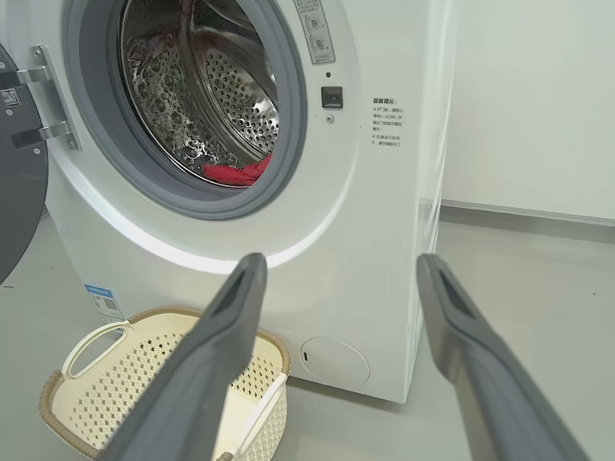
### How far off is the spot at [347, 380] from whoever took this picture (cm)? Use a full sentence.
Judging by eye, the spot at [347, 380] is 55.3cm from the camera.

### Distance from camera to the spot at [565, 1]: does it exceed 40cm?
Yes

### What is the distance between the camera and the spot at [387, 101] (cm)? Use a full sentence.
Along the camera's viewing axis, the spot at [387, 101] is 35.7cm out.

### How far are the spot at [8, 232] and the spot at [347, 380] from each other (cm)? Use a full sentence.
The spot at [347, 380] lies at a distance from the spot at [8, 232] of about 49.2cm.

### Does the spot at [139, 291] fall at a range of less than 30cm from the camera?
No

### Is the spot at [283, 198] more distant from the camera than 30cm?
Yes

